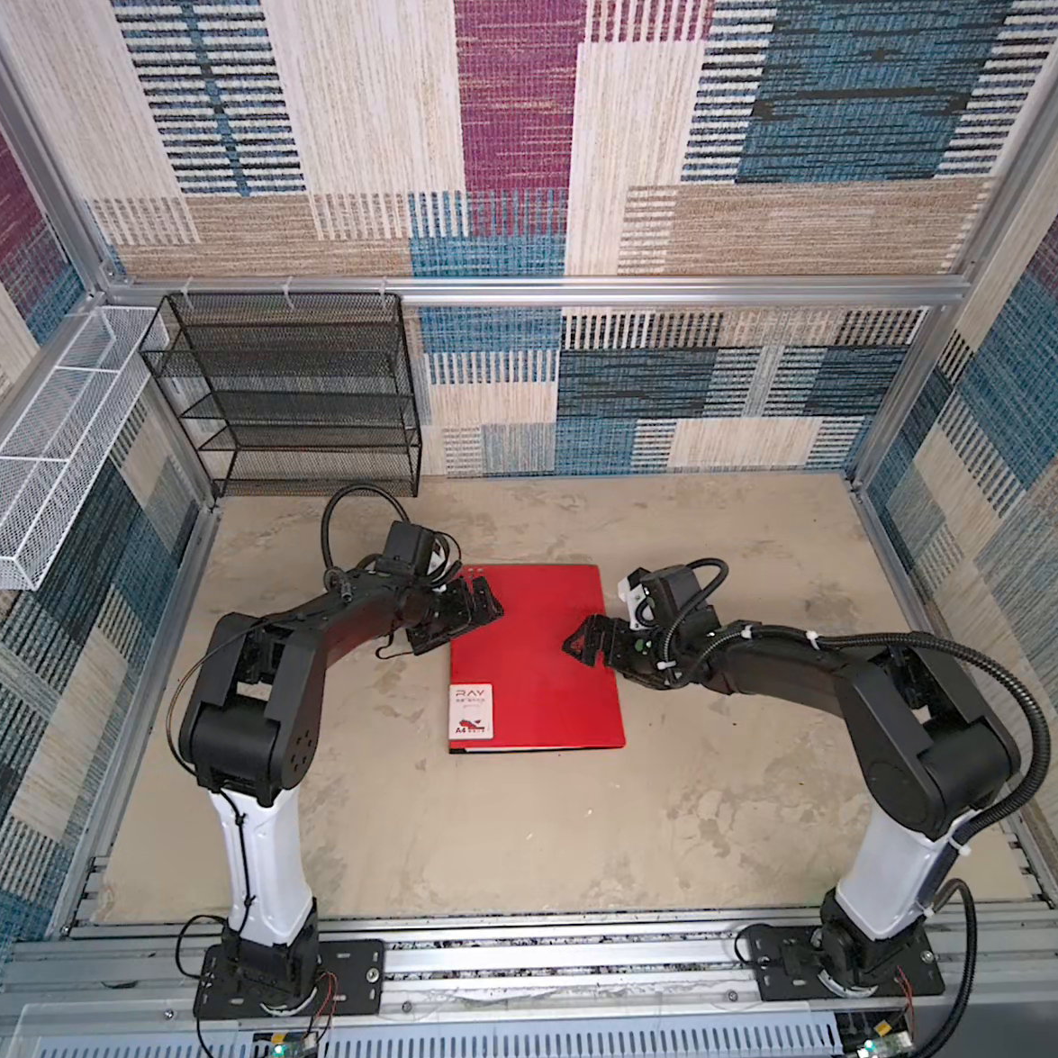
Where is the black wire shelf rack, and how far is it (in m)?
(277, 394), 1.123 m
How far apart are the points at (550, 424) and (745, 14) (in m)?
0.61
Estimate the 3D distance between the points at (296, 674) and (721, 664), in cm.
42.2
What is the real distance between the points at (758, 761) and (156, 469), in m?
1.02
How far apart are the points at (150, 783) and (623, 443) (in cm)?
89.8
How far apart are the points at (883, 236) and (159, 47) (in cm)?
92.1
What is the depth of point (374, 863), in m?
0.83
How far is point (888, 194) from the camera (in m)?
0.89
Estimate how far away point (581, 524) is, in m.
1.19
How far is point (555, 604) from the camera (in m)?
1.11
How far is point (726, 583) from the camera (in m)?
0.81
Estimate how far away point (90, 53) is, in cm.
75.1
